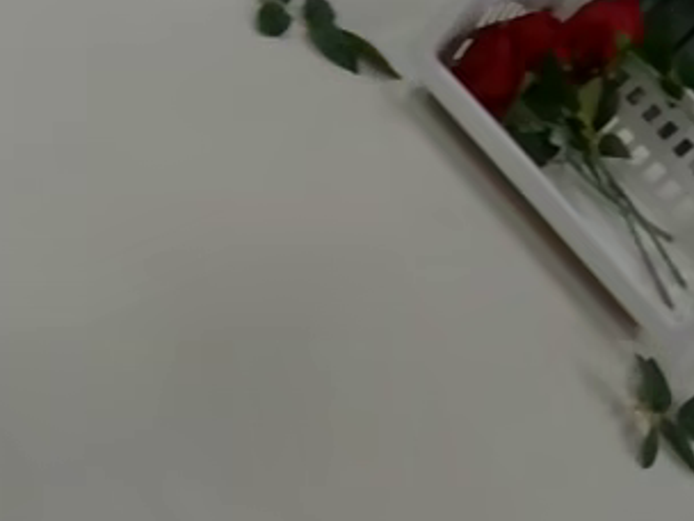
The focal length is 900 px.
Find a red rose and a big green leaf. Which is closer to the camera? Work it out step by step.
Red rose: at (592, 37), depth ≈ 85.8 cm
Big green leaf: at (651, 382), depth ≈ 75.4 cm
Comparison: 75.4 < 85.8
Answer: big green leaf
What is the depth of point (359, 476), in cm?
51.7
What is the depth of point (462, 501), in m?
0.555
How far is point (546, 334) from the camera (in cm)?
72.0
